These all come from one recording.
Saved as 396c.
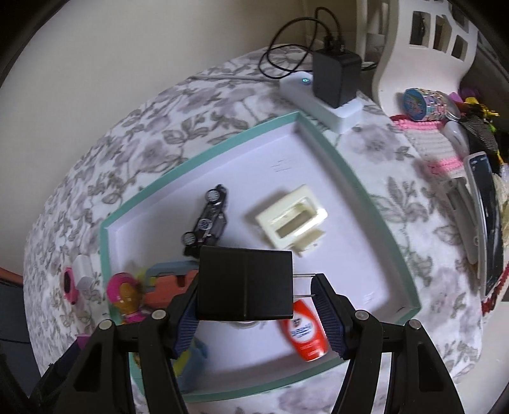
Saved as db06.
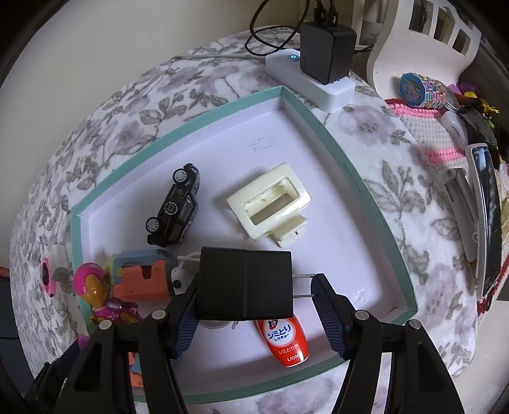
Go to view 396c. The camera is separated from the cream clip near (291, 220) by 16 centimeters.
